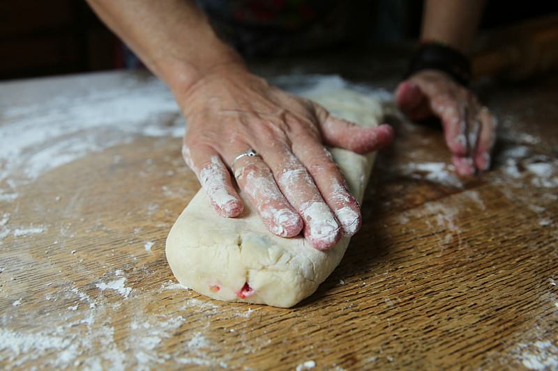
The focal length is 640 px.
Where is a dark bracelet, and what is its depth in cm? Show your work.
Pixel: (441, 61)
Opposite edges: (413, 55), (470, 69)
Size in pixels = √((470 - 413)² + (69 - 55)²) = 59 px
Physical size ≈ 7.4 cm
Depth = focal length × physical size / size in pixels = 640 × 7.4 / 59 = 80.3 cm
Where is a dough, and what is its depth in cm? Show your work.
Pixel: (256, 247)
Opposite edges: (201, 293), (379, 117)
Size in pixels = √((379 - 201)² + (293 - 117)²) = 250 px
Physical size ≈ 19.8 cm
Depth = focal length × physical size / size in pixels = 640 × 19.8 / 250 = 50.7 cm
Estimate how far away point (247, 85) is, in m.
0.655
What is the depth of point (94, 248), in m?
0.560
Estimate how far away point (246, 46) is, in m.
1.027
